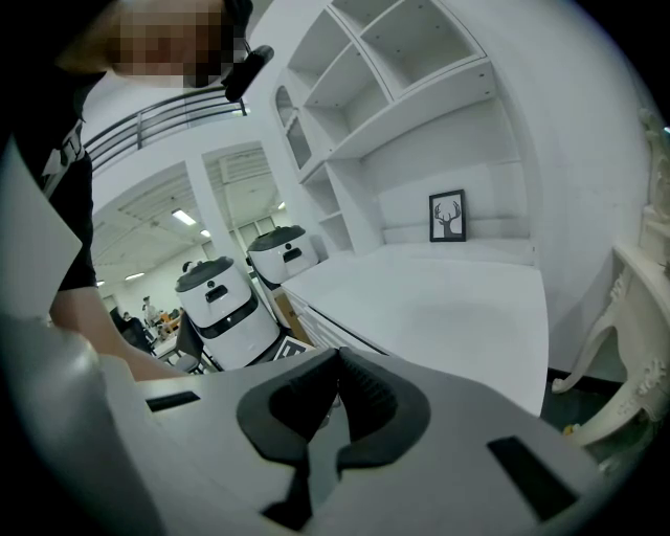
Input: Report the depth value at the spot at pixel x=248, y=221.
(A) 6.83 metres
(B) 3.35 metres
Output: B
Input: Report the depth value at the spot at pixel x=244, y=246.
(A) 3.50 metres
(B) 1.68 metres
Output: A
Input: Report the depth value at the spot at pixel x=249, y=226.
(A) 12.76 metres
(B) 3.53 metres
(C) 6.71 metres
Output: B
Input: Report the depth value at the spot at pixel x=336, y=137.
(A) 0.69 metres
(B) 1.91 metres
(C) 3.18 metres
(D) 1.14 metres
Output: A
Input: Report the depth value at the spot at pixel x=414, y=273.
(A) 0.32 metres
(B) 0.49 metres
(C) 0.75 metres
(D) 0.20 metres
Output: B
